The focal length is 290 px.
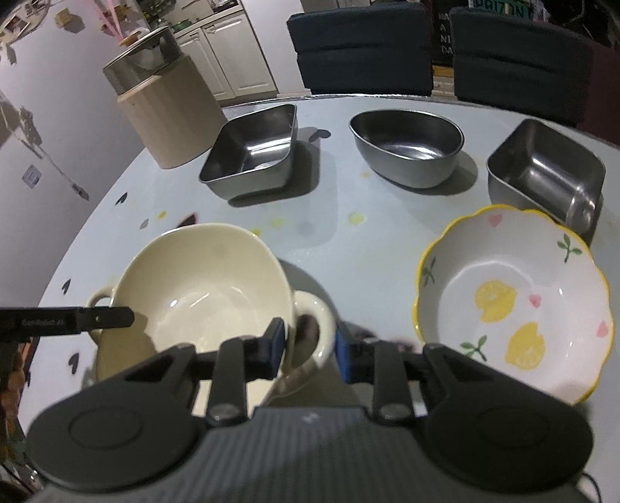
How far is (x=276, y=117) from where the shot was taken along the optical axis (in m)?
0.338

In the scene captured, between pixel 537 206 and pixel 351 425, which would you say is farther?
pixel 537 206

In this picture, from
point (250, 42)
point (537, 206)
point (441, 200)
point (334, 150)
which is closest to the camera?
point (537, 206)

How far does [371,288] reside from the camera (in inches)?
8.60

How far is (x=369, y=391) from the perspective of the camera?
178 millimetres

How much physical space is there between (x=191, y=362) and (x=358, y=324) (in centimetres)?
14.6

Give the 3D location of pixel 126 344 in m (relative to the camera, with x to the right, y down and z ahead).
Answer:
(-0.144, 0.064, 0.185)

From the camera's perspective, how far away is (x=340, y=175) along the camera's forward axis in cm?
29.6

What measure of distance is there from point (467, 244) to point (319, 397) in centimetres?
15.0

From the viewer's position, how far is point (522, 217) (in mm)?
166

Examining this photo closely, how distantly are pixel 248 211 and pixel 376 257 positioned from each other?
5.87 inches

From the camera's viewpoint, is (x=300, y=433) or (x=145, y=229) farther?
(x=145, y=229)

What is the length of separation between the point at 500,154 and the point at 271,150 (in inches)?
10.82

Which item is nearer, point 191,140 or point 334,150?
point 334,150

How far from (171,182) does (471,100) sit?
2.325 feet

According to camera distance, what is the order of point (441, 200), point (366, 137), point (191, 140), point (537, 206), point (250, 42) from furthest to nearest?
point (250, 42) → point (191, 140) → point (366, 137) → point (441, 200) → point (537, 206)

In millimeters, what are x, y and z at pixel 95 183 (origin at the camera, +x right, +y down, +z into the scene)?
(-757, -277, 773)

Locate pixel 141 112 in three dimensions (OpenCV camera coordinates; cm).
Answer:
(-24.6, -21.8, 32.3)

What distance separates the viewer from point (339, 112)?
36.9 cm

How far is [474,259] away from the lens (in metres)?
0.189

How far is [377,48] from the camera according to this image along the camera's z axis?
22.29 inches

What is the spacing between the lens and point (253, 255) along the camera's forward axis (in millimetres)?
186

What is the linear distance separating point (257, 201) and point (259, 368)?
0.791 ft
